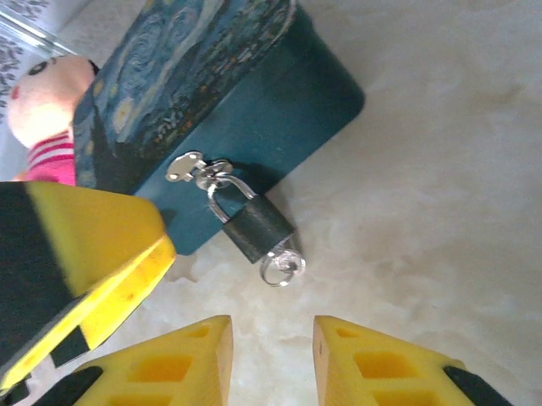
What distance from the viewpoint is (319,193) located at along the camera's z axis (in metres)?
0.189

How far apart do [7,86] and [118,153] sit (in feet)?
2.166

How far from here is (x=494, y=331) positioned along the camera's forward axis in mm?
126

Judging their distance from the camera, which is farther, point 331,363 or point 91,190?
point 91,190

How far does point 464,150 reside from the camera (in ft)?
0.484

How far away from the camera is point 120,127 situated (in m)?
0.196

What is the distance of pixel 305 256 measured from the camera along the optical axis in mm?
186

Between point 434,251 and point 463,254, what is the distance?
1.1 cm

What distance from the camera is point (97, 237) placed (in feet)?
0.309

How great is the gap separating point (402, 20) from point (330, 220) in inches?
4.64

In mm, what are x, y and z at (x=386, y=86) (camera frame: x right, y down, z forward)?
(62, -65, 179)

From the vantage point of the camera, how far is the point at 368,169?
174 mm

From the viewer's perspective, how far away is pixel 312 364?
0.550 feet

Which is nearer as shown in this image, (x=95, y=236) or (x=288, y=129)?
(x=95, y=236)

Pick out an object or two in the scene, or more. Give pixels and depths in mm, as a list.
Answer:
- padlock (258, 228): 165 mm
- key (279, 258): 187 mm

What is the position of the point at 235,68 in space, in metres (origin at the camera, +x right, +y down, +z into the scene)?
(-0.015, -0.058, 0.140)

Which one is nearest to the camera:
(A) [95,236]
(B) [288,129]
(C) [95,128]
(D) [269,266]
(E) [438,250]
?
(A) [95,236]

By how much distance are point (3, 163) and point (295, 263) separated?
0.706 metres
